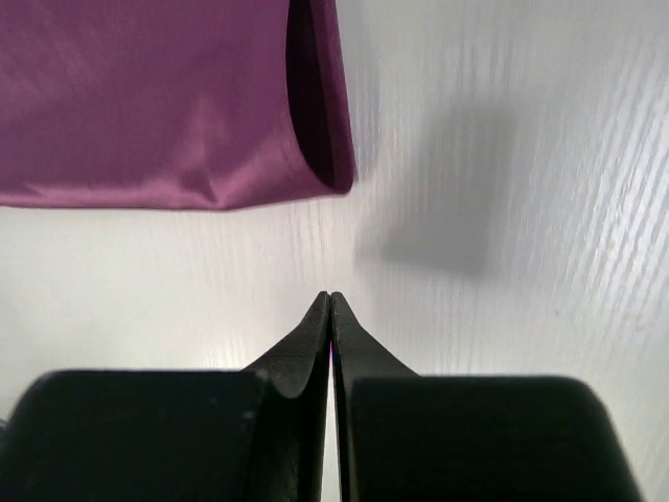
The camera sees the spot at pixel <183, 161> at a depth of 18.0 centimeters.
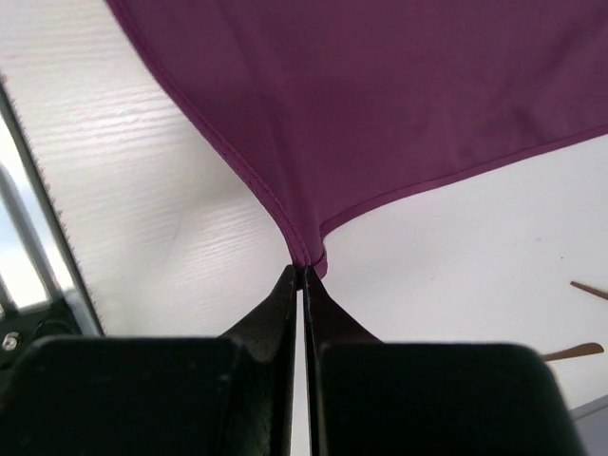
The camera sees the spot at pixel <257, 256> at a depth of 28.8 centimeters.
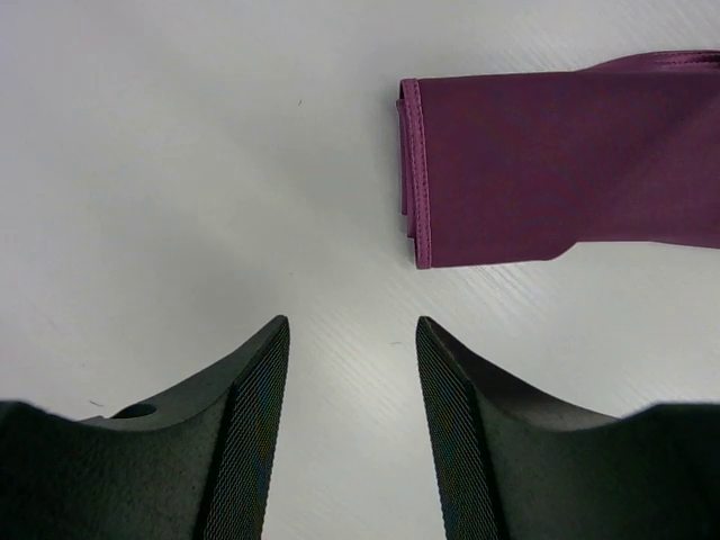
The camera sees the spot at pixel <260, 294> at a depth of 27.1 centimeters.
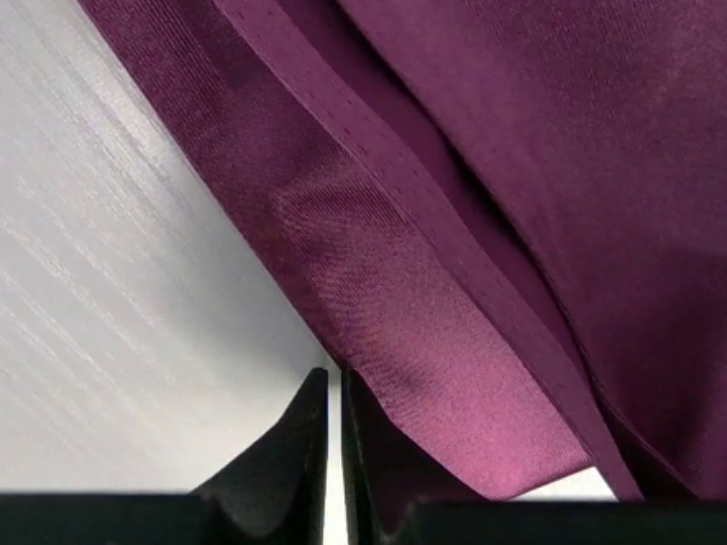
The camera sees the spot at pixel <28, 140> at a depth of 11.4 centimeters.
